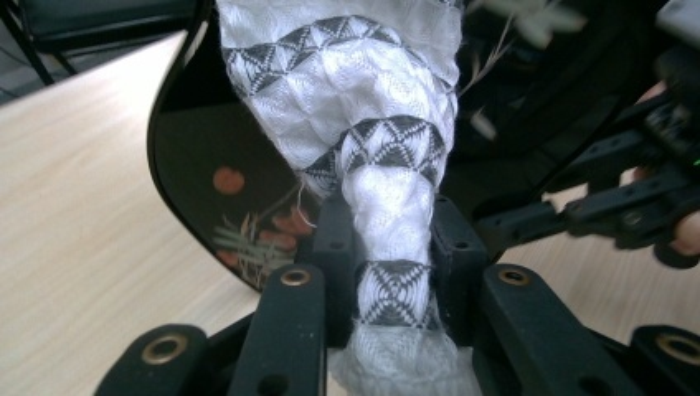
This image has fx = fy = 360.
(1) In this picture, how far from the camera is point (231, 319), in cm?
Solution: The depth is 25.1 cm.
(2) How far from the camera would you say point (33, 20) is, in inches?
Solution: About 30.3 in.
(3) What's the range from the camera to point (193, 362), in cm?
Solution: About 5.4 cm from the camera.
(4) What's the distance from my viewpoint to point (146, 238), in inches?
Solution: About 10.9 in from the camera.
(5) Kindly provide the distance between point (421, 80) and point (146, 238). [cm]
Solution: About 27.0 cm.
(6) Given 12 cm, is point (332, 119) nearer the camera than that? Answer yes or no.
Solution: Yes
